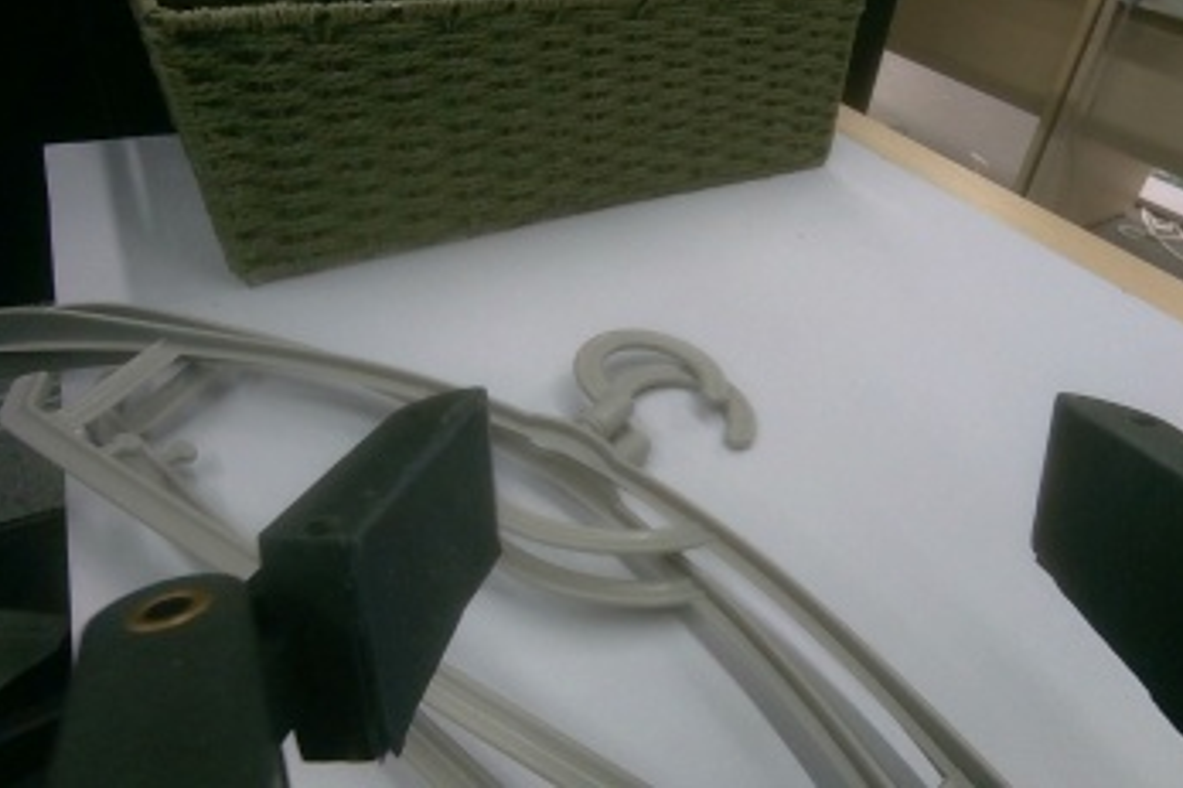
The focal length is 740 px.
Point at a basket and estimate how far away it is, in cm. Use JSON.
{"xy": [489, 107], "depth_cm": 36.6}
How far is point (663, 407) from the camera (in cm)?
31.4
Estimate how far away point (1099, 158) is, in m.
1.91
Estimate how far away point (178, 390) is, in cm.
28.5
